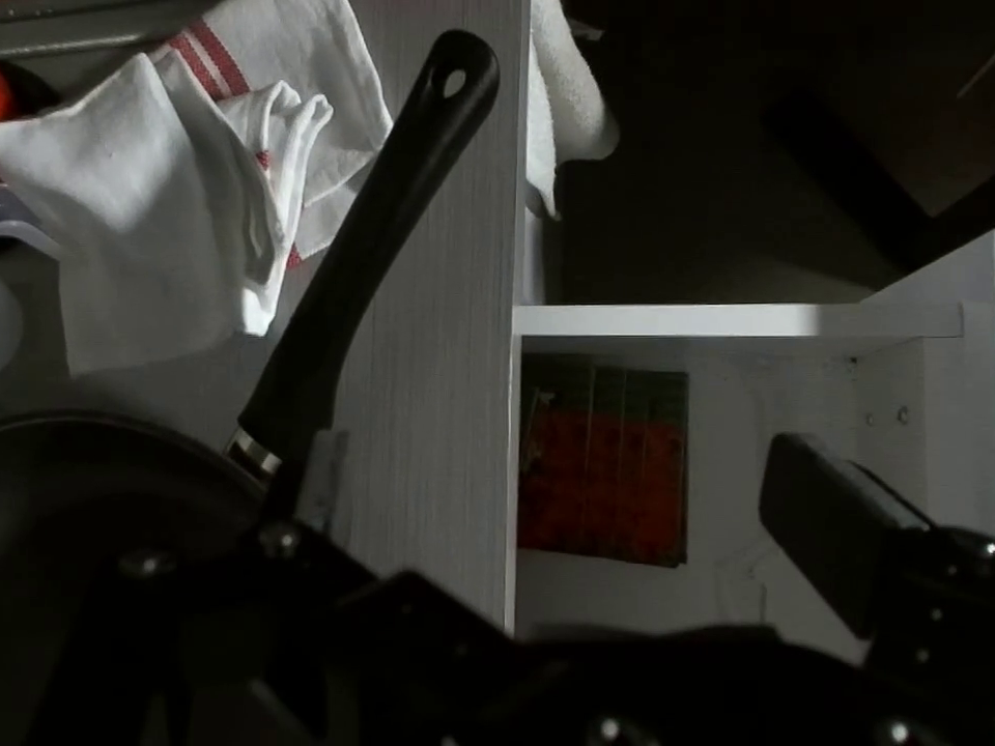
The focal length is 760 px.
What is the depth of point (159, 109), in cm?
35.0
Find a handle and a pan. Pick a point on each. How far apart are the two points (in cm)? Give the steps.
Handle: pixel (291, 405), depth ~ 30.7 cm
Pan: pixel (65, 488), depth ~ 38.5 cm
Offset across the image ~ 13.4 cm
Depth offset = 38.5 - 30.7 = 7.8 cm
Total distance = sqrt(offset across the image**2 + depth offset**2) = sqrt(13.4**2 + 7.8**2) = 15.5 cm
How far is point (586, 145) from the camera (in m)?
0.777
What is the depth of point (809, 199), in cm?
117.2
